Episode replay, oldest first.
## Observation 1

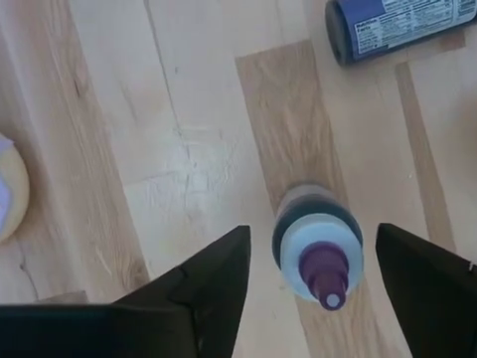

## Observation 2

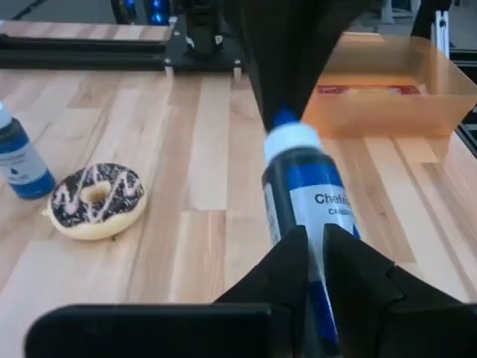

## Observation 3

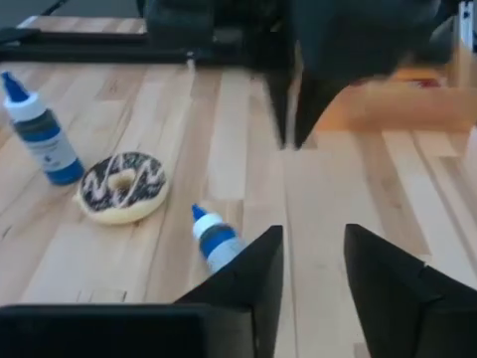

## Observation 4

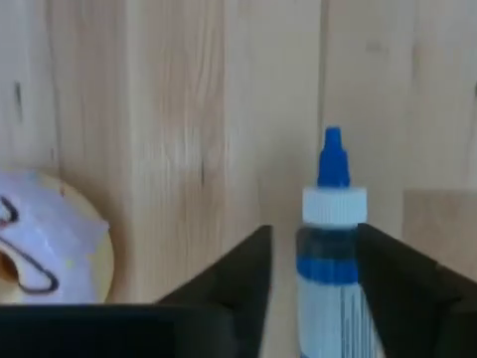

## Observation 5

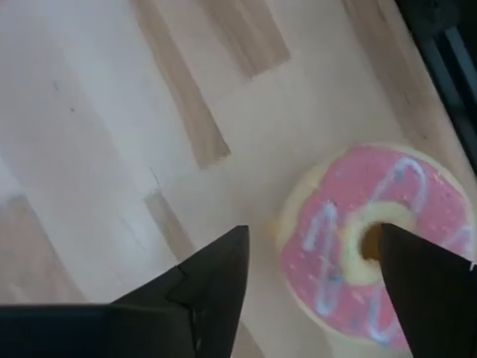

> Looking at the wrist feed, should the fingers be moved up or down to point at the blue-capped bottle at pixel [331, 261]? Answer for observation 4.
Down.
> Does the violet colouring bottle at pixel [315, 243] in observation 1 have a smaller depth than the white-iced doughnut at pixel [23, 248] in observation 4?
Yes.
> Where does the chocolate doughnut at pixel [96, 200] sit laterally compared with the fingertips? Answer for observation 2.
19 cm left.
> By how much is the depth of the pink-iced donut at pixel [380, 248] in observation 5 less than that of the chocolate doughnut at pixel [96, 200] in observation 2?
19 cm.
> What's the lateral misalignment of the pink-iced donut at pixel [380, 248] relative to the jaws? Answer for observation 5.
2 cm right.
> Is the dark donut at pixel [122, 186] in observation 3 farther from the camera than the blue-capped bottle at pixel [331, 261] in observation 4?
Yes.
